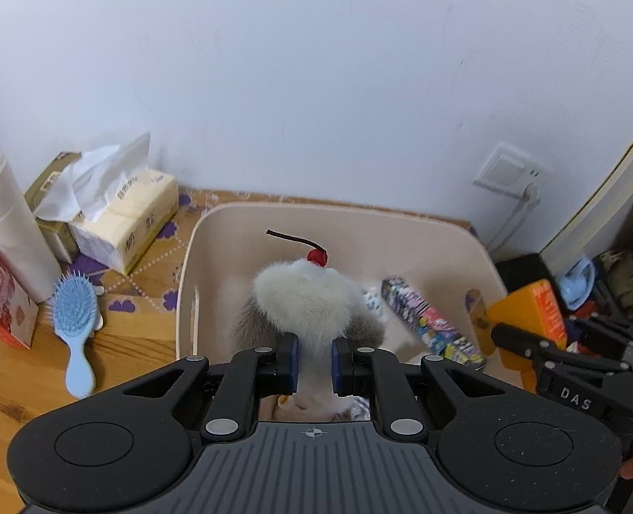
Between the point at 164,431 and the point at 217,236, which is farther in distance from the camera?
the point at 217,236

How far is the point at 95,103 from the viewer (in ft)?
0.91

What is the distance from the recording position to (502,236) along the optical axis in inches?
25.98

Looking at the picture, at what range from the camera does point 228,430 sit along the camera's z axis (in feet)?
0.19

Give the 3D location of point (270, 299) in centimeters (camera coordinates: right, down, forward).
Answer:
(-1.9, 1.8, 13.3)

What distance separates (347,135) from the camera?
15.68 inches

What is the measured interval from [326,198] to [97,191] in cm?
32.6

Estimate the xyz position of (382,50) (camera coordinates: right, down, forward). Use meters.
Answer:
(0.076, -0.244, 0.308)

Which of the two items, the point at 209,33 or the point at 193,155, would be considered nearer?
the point at 209,33

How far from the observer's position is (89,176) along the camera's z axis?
0.26 meters

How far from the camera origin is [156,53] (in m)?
0.26

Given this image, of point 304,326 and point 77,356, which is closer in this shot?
point 304,326

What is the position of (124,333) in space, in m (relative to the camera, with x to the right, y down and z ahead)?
(-0.207, 0.081, 0.287)

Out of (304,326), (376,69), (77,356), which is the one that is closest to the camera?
(304,326)

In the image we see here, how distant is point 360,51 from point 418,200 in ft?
0.94

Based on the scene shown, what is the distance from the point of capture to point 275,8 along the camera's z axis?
25.0cm

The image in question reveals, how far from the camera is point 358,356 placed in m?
0.10

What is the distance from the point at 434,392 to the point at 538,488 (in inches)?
1.68

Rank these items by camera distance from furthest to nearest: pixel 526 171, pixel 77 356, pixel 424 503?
pixel 526 171, pixel 77 356, pixel 424 503

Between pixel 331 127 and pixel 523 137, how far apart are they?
0.36 m

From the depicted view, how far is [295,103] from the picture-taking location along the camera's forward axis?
0.35 meters

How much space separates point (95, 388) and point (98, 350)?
0.04 m

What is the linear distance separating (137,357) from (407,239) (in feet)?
1.04
